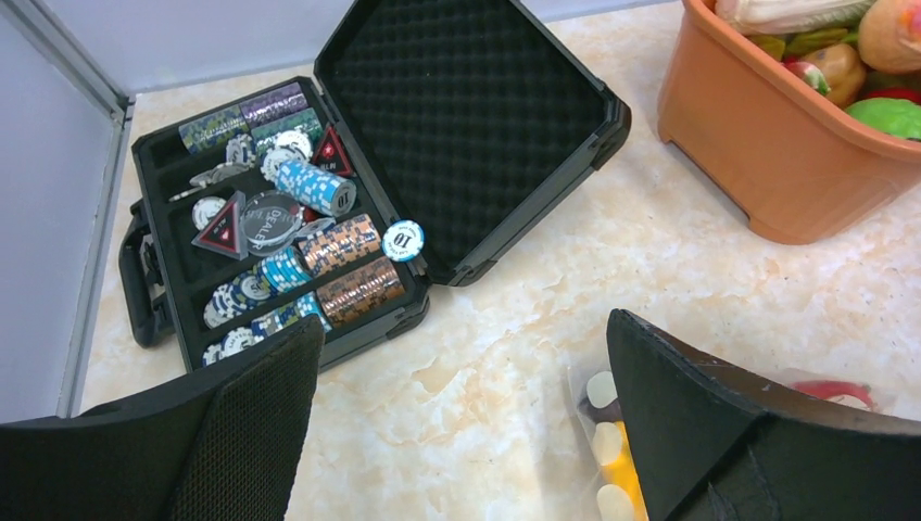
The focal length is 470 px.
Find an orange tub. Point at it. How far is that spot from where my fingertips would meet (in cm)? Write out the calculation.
Where the fingertips would meet: at (468, 321), depth ≈ 14.9 cm
Orange tub: at (810, 170), depth ≈ 38.2 cm
Forward = object depth - fingertip depth = 38.2 - 14.9 = 23.3 cm
Right of the fingertips ≈ 28.2 cm
Down from the fingertips ≈ -9.3 cm
Distance = √(forward² + right² + down²) = √(23.3² + 28.2² + (-9.3)²) = 37.7 cm
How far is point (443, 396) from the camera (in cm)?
41.8
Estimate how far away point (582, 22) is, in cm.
65.7
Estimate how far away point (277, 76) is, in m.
0.635
